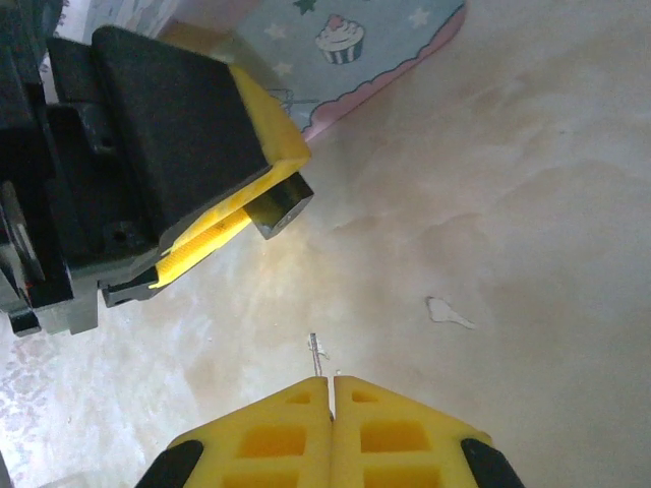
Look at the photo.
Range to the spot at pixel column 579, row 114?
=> The spot at pixel column 579, row 114 sits about 10.5 cm away.
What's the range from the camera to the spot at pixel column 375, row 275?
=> I'd say 13.9 cm.
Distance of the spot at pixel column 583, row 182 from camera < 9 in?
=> Yes
